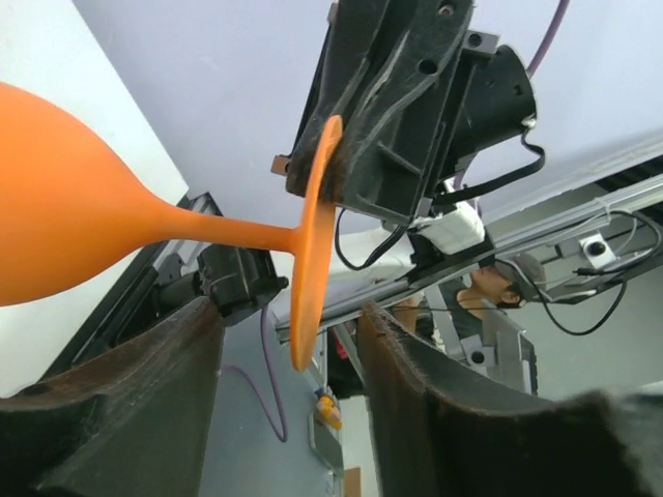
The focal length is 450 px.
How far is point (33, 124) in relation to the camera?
0.13 metres

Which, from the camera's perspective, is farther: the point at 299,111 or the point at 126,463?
the point at 299,111

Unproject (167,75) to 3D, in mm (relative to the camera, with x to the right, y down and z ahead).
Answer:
(-259, -273, 690)

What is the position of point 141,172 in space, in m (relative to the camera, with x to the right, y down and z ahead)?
(-0.263, -0.105, 0.603)

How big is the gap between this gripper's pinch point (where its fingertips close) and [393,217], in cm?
7.8

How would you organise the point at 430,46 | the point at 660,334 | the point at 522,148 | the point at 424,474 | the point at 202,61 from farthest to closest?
the point at 660,334 → the point at 522,148 → the point at 202,61 → the point at 430,46 → the point at 424,474

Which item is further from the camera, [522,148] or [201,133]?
[522,148]

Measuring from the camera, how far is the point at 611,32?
2.393 feet

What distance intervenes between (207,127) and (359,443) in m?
2.51

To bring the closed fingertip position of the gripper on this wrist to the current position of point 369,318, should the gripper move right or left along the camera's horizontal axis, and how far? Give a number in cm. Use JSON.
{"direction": "right", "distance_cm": 2.5}

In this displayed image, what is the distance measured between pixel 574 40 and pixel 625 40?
0.264 feet

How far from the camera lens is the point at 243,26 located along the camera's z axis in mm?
662

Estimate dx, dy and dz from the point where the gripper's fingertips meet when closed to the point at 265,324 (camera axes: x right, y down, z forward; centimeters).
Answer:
(-10.6, 12.0, 66.1)

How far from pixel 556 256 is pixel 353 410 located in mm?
2452

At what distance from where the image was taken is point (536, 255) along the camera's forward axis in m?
0.80

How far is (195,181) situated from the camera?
774 millimetres

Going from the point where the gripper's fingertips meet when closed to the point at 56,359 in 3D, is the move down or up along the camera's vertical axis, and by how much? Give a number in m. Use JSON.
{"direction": "down", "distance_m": 0.075}

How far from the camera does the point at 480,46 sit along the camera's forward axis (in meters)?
0.21

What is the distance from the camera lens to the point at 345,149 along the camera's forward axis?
144 mm

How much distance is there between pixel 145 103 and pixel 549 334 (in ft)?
8.66

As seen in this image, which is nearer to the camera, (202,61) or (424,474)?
(424,474)

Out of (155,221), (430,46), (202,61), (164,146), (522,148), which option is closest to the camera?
(155,221)

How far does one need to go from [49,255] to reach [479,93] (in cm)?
24.5

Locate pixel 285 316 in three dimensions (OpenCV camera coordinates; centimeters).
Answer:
(-9.1, 13.2, 87.0)

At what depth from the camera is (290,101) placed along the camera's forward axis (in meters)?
0.72

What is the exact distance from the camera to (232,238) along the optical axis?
5.28 inches

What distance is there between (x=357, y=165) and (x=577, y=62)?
30.14 inches
